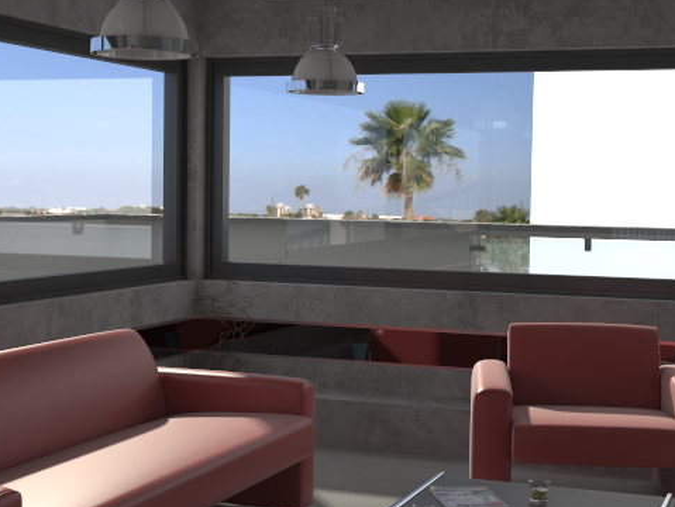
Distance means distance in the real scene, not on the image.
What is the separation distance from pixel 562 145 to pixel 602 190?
0.37 metres

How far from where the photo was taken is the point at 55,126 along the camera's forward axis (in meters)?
7.09

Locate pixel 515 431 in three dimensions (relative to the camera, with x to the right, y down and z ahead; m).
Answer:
(0.83, 0.83, 5.82)

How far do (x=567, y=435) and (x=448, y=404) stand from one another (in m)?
1.82

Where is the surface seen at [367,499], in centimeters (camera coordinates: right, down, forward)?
(15, 127, 644)

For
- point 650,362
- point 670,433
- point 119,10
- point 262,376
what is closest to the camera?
point 119,10

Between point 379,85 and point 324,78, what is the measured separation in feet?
6.63

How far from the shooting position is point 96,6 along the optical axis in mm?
7173

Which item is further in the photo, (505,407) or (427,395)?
(427,395)

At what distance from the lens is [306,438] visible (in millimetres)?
5840

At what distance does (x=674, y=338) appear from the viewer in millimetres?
7313

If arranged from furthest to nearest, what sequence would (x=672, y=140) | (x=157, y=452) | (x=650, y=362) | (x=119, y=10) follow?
1. (x=672, y=140)
2. (x=650, y=362)
3. (x=157, y=452)
4. (x=119, y=10)

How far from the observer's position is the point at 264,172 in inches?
332

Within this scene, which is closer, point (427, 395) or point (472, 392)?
point (472, 392)

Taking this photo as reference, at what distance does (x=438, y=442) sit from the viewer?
7.46 meters

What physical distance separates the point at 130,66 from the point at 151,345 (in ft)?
5.74

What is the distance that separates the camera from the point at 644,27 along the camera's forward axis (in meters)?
7.30

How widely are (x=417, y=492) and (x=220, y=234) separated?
157 inches

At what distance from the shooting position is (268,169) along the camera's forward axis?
27.6ft

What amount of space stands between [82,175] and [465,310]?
2.46 m

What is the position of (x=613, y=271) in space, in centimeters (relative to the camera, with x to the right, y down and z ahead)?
(169, 11, 761)

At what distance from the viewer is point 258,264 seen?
841 centimetres

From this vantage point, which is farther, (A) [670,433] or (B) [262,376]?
(B) [262,376]
